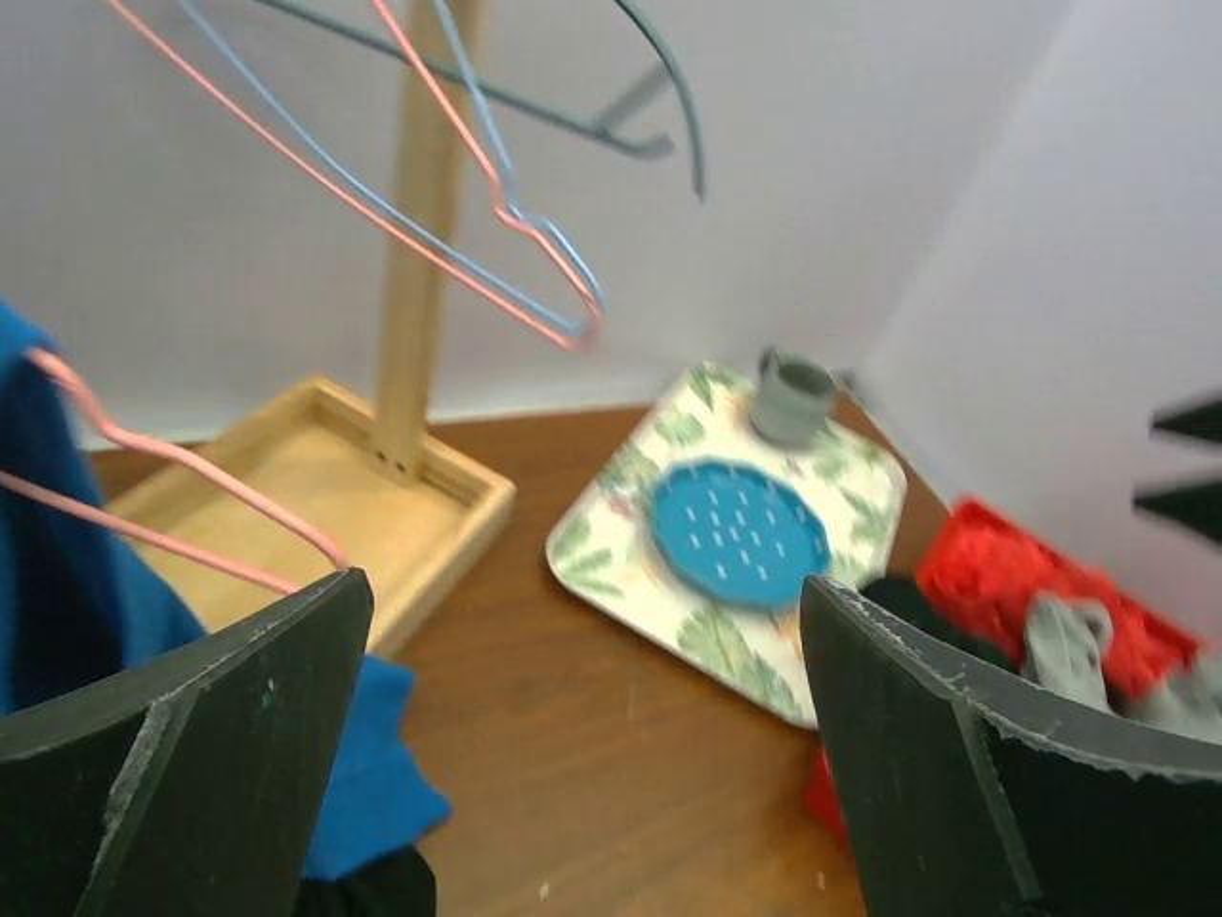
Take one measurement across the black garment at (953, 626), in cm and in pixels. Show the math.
Actual size ~ 14.0 cm
Opposite edges: (877, 581), (1013, 662)
Apparent size = sqrt((1013 - 877)**2 + (662 - 581)**2) = 158 px
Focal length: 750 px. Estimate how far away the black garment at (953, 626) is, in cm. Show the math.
Depth = focal length * actual size / apparent size = 750 * 14.0 / 158 = 66.5 cm
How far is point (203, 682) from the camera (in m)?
0.088
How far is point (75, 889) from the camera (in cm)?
6.8
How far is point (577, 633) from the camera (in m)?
0.660
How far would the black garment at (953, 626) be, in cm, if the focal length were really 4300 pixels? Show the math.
Depth = focal length * actual size / apparent size = 4300 * 14.0 / 158 = 381.0 cm
